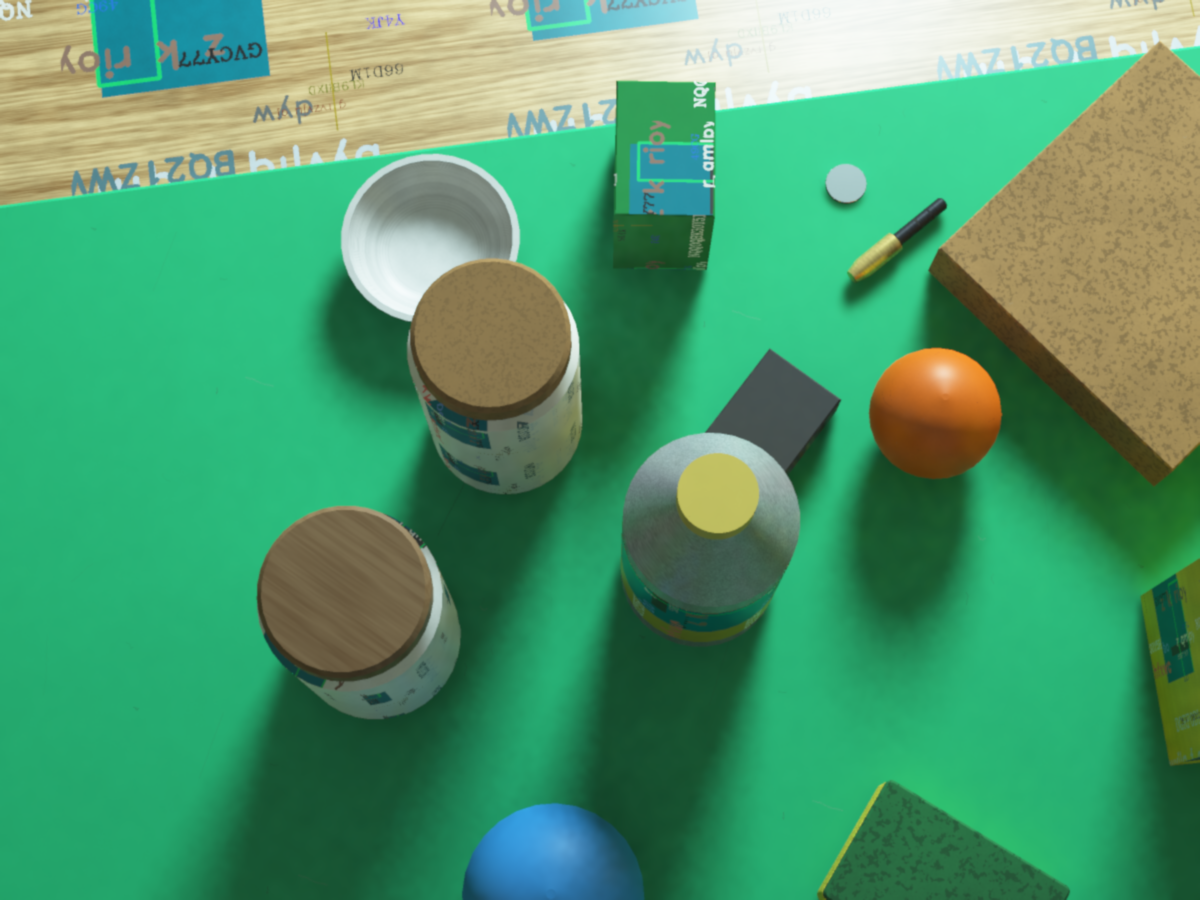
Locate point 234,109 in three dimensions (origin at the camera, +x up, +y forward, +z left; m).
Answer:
(0.284, 1.688, 0.305)

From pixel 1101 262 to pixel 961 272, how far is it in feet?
0.202

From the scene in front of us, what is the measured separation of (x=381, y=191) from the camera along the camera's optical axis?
3.017 ft

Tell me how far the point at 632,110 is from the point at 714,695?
0.837 ft

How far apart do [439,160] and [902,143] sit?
21.5 centimetres

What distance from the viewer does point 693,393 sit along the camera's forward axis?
91.2 centimetres

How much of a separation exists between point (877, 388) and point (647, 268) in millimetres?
123

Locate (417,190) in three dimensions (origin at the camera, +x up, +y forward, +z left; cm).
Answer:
(11.9, 92.7, 8.4)

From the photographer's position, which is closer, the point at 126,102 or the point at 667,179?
the point at 667,179

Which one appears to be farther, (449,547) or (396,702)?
(449,547)

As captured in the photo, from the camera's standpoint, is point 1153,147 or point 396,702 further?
point 1153,147

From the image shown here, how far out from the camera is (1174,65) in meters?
0.915

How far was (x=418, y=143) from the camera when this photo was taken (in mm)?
1680

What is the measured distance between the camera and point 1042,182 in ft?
2.959

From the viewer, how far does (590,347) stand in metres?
0.918

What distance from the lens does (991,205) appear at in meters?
0.899

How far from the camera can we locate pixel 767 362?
894 millimetres
